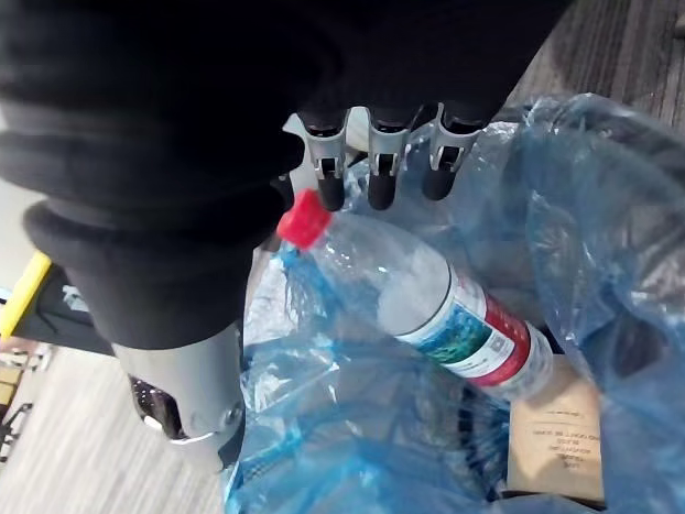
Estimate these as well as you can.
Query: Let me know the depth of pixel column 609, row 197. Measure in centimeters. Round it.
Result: 16
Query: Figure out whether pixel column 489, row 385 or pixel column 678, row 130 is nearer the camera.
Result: pixel column 489, row 385
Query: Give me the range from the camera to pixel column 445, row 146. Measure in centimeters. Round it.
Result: 13
